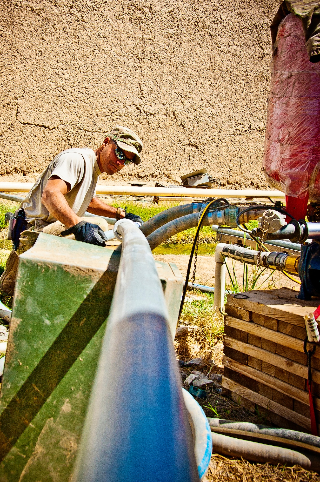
<question>What's the camera's distance to the surface at (314, 168)?</question>
<answer>1.96 m</answer>
<question>Tell me the depth offset from the wooden block at (266, 403) to the khaki trousers at (62, 227).</question>
<answer>0.93 m</answer>
<question>Is the black rubber hose at (174, 228) more distant from the camera than 1 m? True or false?</question>
<answer>True</answer>
<question>Please report the distance between the lens and the surface at (251, 334).</question>
<answer>2.09 m</answer>
<question>Tell me the distance from the viewpoint to the surface at (74, 276).</question>
<answer>1.33 m</answer>
<question>Estimate the distance between the camera and the surface at (37, 315).</question>
<answer>1.33 m</answer>
